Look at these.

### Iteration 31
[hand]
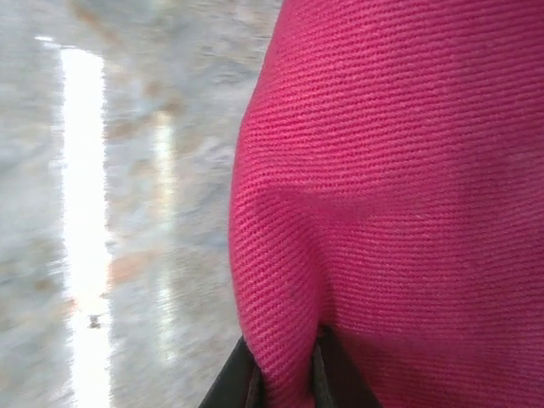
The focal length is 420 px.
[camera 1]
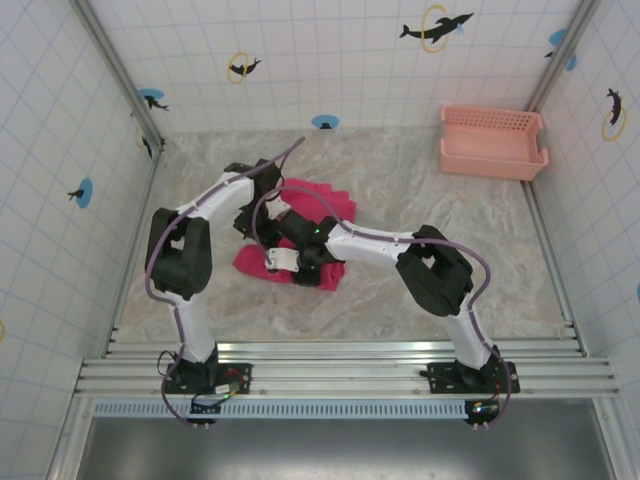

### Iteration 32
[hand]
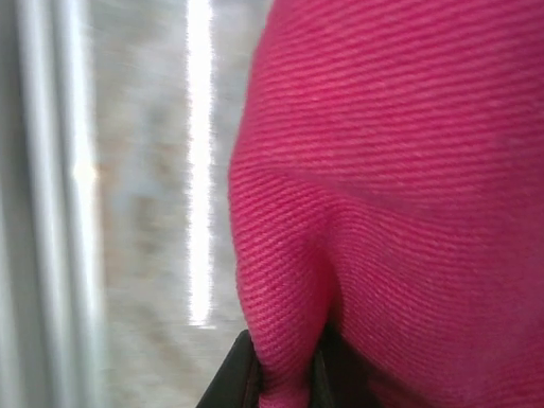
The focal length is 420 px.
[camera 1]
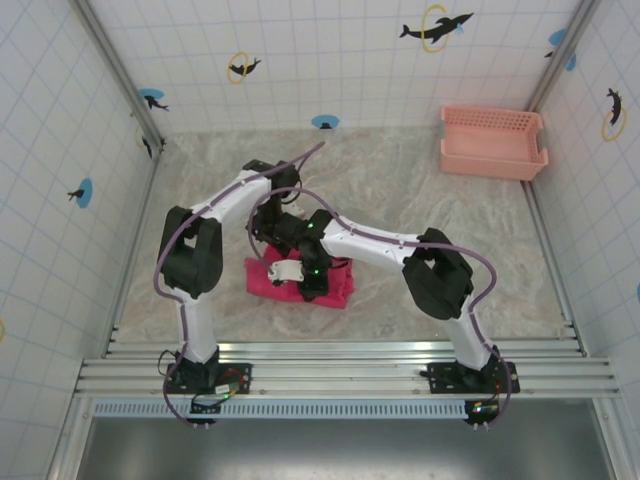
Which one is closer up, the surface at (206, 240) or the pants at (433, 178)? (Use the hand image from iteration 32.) The pants at (433, 178).
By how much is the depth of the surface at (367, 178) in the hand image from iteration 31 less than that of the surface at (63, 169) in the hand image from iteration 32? 0.078 meters.
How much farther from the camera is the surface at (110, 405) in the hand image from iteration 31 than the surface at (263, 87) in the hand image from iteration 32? 0.047 meters.
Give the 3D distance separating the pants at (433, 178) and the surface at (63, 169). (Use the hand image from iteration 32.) 0.143 meters.
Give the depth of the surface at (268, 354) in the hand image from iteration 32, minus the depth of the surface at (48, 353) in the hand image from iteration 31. -0.043 meters.
